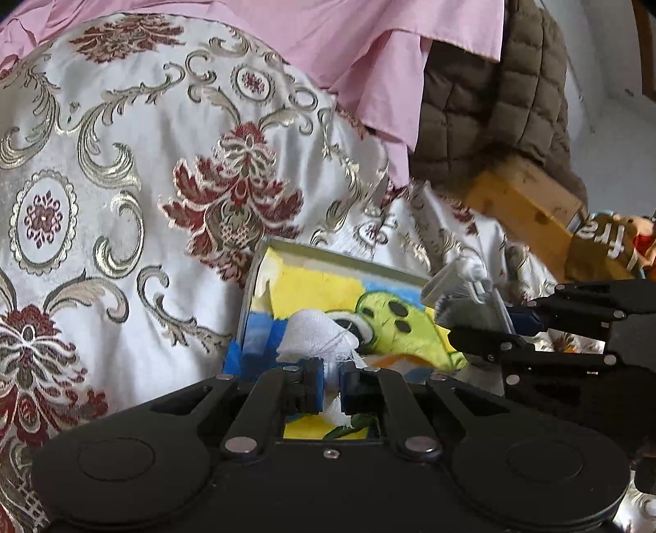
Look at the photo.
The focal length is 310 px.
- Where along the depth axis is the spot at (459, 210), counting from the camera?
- About 513 mm
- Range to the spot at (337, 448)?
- About 61 mm
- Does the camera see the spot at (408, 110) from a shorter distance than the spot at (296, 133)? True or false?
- False
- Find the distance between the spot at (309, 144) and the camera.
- About 353 mm
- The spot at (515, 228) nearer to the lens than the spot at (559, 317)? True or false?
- False
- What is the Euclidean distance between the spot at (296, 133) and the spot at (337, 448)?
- About 359 mm
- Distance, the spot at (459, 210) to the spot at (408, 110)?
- About 220 mm
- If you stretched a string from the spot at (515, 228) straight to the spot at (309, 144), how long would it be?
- About 441 mm
